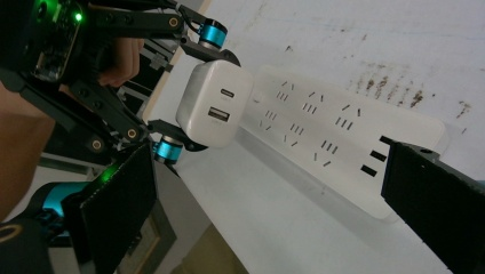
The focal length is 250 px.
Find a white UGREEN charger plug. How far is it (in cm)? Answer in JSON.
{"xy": [220, 86], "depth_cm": 13.3}
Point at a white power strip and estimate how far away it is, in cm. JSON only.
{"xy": [324, 125], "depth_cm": 23.8}
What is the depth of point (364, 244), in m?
0.209
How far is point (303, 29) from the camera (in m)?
0.338
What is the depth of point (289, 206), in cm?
26.7
